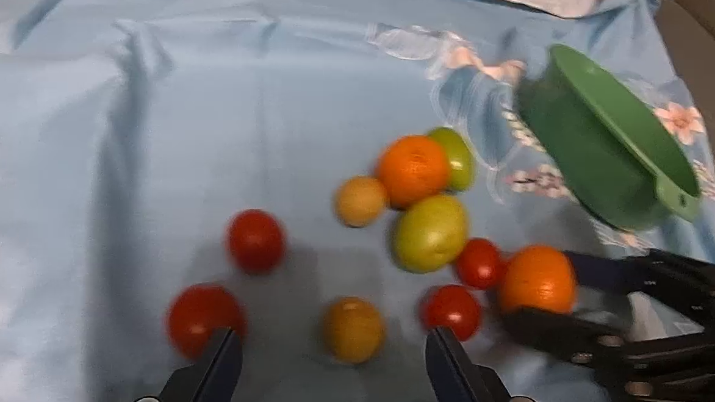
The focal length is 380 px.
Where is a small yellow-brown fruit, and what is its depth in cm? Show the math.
Pixel: (353, 328)
Edge pixels: (336, 301), (371, 358)
Apparent span = √((371 - 336)² + (358 - 301)²) = 67 px
Real span ≈ 2.7 cm
Distance = focal length × real span / apparent span = 380 × 2.7 / 67 = 15.3 cm
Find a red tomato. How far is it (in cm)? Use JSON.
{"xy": [204, 321], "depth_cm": 12.7}
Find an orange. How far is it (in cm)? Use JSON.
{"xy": [536, 279], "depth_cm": 16.2}
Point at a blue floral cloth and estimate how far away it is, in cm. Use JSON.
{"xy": [106, 159], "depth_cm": 15.2}
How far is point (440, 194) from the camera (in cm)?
18.9
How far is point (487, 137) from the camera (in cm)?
26.7
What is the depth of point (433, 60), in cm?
30.9
